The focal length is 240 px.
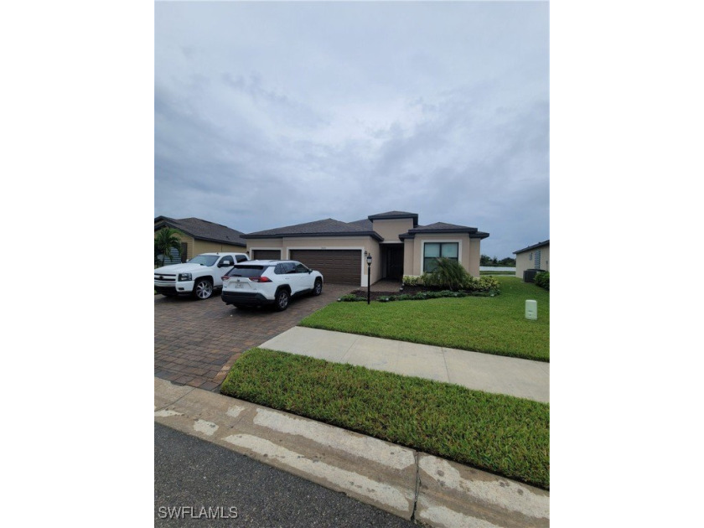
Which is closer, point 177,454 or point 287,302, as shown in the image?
point 177,454

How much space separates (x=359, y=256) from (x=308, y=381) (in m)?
9.92

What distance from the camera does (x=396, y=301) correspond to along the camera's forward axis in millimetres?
8930

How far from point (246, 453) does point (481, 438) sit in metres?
2.20

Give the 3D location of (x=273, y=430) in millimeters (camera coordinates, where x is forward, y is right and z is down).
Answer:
(2508, -812, 1724)

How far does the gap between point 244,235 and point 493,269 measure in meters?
32.5

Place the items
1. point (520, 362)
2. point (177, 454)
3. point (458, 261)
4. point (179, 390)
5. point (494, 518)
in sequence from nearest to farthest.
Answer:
1. point (494, 518)
2. point (177, 454)
3. point (179, 390)
4. point (520, 362)
5. point (458, 261)

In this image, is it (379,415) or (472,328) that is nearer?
(379,415)

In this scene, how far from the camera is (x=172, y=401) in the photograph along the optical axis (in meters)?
3.00

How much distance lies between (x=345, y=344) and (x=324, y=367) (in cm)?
105

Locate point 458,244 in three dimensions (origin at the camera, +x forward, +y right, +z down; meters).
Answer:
(12.70, 5.61, -1.03)

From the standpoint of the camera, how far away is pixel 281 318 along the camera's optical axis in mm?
6480

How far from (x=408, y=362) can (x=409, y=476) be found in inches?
80.1

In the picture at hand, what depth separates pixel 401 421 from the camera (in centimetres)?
255

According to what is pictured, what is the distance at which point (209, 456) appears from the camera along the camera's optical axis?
2.16 m

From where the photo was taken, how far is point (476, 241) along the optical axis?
1302cm

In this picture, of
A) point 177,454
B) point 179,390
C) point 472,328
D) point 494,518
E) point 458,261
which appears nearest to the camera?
point 494,518

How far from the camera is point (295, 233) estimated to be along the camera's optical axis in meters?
13.6

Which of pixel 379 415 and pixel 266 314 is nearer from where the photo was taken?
pixel 379 415

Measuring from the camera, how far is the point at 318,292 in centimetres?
994

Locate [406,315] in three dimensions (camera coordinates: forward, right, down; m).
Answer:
(6.70, 1.52, 1.43)

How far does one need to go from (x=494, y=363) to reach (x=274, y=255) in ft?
41.5

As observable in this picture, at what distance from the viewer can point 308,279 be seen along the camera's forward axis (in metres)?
8.95
